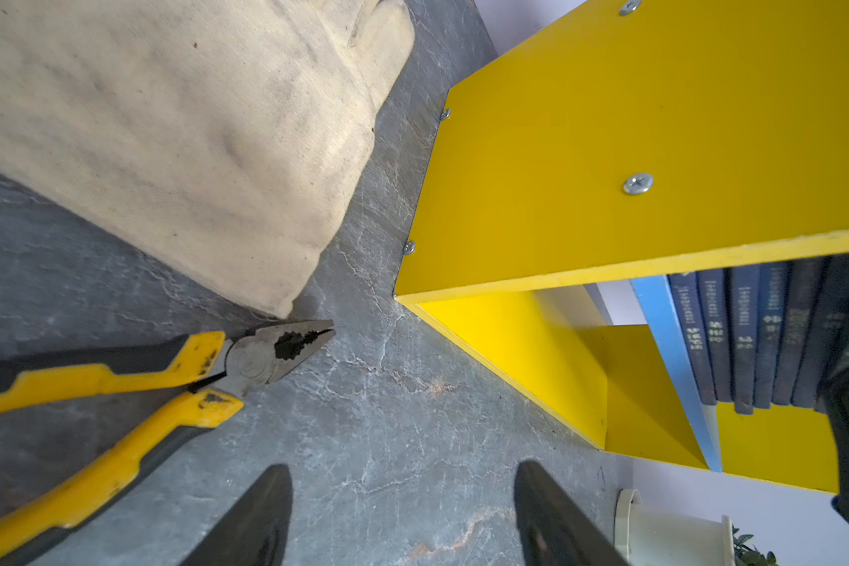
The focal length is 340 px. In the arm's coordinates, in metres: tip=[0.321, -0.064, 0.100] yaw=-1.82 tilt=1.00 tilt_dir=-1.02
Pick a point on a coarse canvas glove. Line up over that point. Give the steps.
Coarse canvas glove: pixel (148, 129)
Spot straight below the gripper: (253, 439)
Gap right in the picture ~ -0.053 m
Gap up in the picture ~ 0.115 m
Picture right, in the arm's axes = (cos(yaw), sin(yaw)) = (cos(-1.82), sin(-1.82)) = (-0.247, -0.969)
Picture up, in the arm's axes = (-sin(yaw), cos(yaw)) = (0.969, -0.247)
Move = gap right * picture right + gap up * picture up = -0.053 * (-0.247, -0.969) + 0.115 * (0.969, -0.247) = (0.125, 0.023) m
New position = tip + move = (0.321, -0.064) + (0.125, 0.023) = (0.446, -0.041) m
Length of the move = sqrt(0.125**2 + 0.023**2) = 0.127 m
Lined up to begin with (within 0.02 m)? 0.127 >= 0.02, so no
